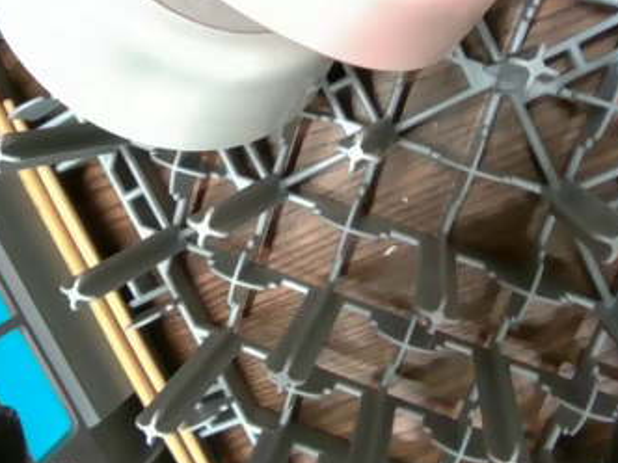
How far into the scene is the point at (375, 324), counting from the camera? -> 9.9 inches
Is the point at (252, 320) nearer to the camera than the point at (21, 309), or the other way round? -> the point at (21, 309)
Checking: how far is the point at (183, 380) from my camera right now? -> 9.0 inches
